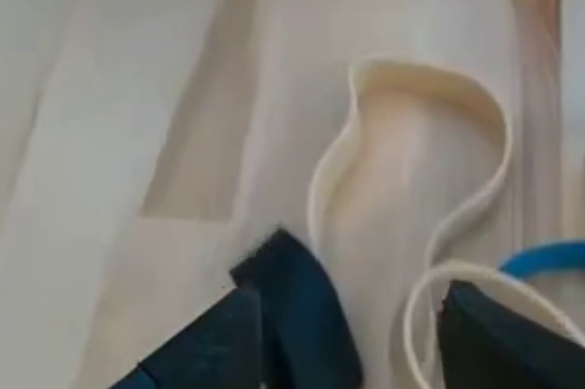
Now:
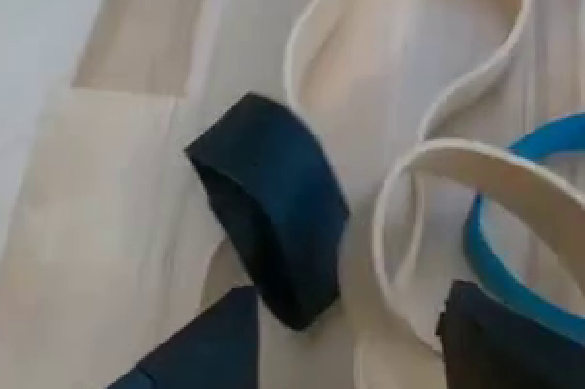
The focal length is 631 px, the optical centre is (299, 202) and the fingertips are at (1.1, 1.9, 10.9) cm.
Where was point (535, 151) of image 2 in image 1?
[522, 271]
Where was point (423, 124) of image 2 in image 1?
[424, 252]
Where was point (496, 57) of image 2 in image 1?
[488, 187]
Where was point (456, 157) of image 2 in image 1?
[459, 274]
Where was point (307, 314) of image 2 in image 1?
out of view
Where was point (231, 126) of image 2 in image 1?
[265, 254]
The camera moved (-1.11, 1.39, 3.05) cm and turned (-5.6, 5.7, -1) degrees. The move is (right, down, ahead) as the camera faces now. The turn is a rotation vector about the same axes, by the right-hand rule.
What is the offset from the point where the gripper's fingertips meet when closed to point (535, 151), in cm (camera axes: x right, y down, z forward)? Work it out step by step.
Match in image 1: (522, 271)
Lens distortion: small
With the camera's turn undone = (522, 271) rotated by (5.6, -5.7, 1) degrees = (452, 211)
Parallax in x = 452 - 535 = -83 px
Pixels from centre = 452 - 299 = 153 px
Depth = (focal length * move right - pixels from centre * move ahead) / parallax = (631 * (-1.11) - 153 * 3.05) / (-83) = (-700.41 - 466.65) / (-83) = -1167.06 / (-83) = 14.1 cm
Right of the camera = (x - centre x) * depth / focal length = (535 - 299) * 14.1 / 631 = 5.3 cm
Down from the camera = (y - centre y) * depth / focal length = (151 - 202) * 14.1 / 631 = -1.1 cm
Offset = (right, down, depth) - fingertips = (5.3, -1.1, 14.1) - (1.1, 1.9, 10.9) = (4.2, -3.0, 3.2) cm
Between the fingers? no
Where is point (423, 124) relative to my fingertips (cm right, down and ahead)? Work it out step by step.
Match in image 1: (424, 252)
Lens distortion: small
With the camera's turn undone = (424, 252) rotated by (5.6, -5.7, 1) degrees = (359, 191)
Parallax in y = 191 - 124 = 67 px
Pixels from centre = 191 - 202 = -11 px
Depth = (focal length * move down - pixels from centre * move ahead) / parallax = (631 * 1.39 - (-11) * 3.05) / 67 = (877.09 - (-33.55)) / 67 = 910.64 / 67 = 13.6 cm
Right of the camera = (x - centre x) * depth / focal length = (423 - 299) * 13.6 / 631 = 2.7 cm
Down from the camera = (y - centre y) * depth / focal length = (124 - 202) * 13.6 / 631 = -1.7 cm
Offset = (right, down, depth) - fingertips = (2.7, -1.7, 13.6) - (1.1, 1.9, 10.9) = (1.6, -3.6, 2.7) cm
Between the fingers? no
